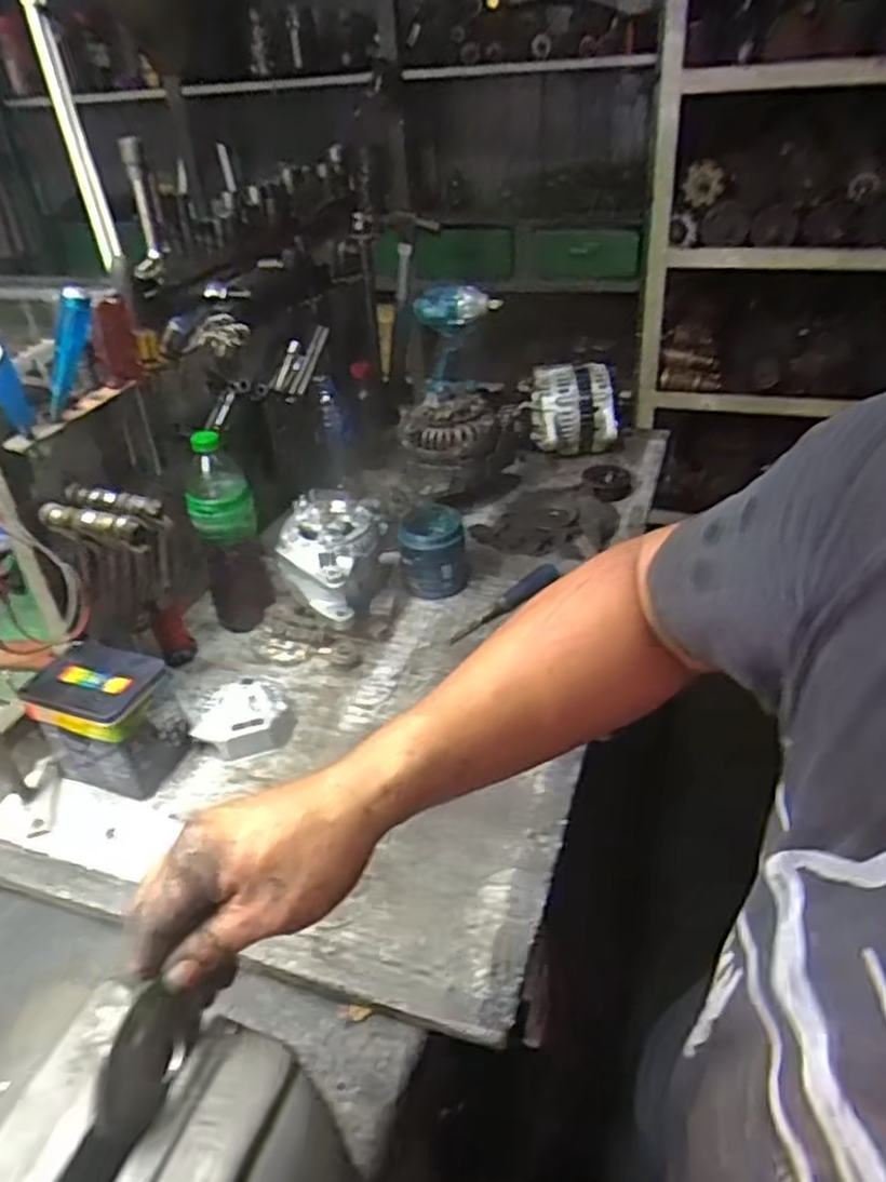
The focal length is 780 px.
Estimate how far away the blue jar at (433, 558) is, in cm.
111.2
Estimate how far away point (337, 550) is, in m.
0.991
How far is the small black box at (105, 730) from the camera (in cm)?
85.1
